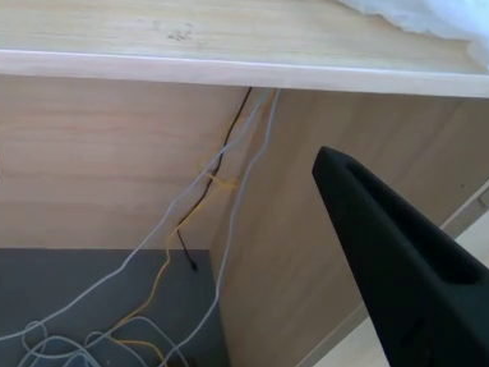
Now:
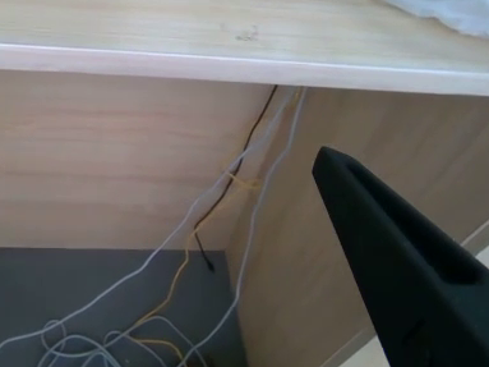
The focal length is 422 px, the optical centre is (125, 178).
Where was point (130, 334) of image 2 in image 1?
[112, 335]
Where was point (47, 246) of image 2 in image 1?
[30, 246]
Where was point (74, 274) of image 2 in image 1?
[56, 274]
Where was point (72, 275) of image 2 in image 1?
[54, 276]
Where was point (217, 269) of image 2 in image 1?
[201, 268]
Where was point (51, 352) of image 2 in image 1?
[32, 353]
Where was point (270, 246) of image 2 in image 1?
[249, 245]
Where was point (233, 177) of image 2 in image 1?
[211, 176]
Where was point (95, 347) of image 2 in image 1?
[76, 348]
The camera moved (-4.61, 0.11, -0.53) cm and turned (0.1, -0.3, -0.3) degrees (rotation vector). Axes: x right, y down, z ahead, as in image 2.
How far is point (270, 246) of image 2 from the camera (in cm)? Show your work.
In image 1: (249, 245)
Lens distortion: small
Without the rotation = (249, 245) rotated by (-0.1, 0.3, 0.3) degrees = (251, 247)
Parallax in x = 251 - 270 = -19 px
Pixels from centre = 251 - 125 = 126 px
Depth = (focal length * move right - pixels from centre * move ahead) / parallax = (422 * (-4.61) - 126 * (-0.53)) / (-19) = (-1945.42 - (-66.78)) / (-19) = -1878.64 / (-19) = 98.9 cm
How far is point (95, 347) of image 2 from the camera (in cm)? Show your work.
In image 1: (76, 348)
Lens distortion: small
Without the rotation = (76, 348) rotated by (-0.1, 0.3, 0.3) degrees = (77, 349)
Parallax in x = 77 - 95 = -18 px
Pixels from centre = 77 - 125 = -48 px
Depth = (focal length * move right - pixels from centre * move ahead) / parallax = (422 * (-4.61) - (-48) * (-0.53)) / (-18) = (-1945.42 - 25.44) / (-18) = -1970.86 / (-18) = 109.5 cm
